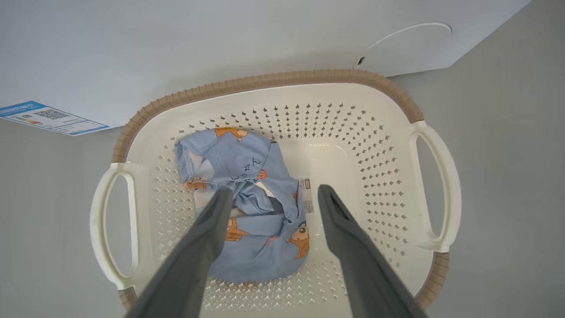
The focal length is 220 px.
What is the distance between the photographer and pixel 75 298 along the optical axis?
30.8cm

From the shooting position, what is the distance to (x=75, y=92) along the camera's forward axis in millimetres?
206

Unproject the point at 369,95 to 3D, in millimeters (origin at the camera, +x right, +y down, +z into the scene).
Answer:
(84, -57, 209)

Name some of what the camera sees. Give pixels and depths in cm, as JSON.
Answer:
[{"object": "blue sticker", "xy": [48, 117], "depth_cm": 24.0}, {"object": "cream basket", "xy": [397, 145], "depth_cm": 21.6}, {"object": "clothes", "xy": [247, 176], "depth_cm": 26.4}]

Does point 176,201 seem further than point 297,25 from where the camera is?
Yes

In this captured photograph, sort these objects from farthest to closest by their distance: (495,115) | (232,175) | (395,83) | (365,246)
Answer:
1. (495,115)
2. (232,175)
3. (395,83)
4. (365,246)

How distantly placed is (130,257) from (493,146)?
0.566m

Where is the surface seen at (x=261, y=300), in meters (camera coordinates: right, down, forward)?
(-0.022, 0.155, 0.229)

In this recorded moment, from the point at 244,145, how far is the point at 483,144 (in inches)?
13.84

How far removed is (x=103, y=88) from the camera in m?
0.210

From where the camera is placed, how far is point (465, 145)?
1.038 ft

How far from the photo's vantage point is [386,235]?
0.247 metres

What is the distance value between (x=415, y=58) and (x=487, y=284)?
0.323 m

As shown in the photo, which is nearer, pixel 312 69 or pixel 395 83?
pixel 395 83

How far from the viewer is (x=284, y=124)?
0.926 feet

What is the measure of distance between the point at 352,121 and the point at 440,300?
10.74 inches

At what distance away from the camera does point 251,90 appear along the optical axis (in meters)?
0.212

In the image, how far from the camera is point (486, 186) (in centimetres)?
30.6
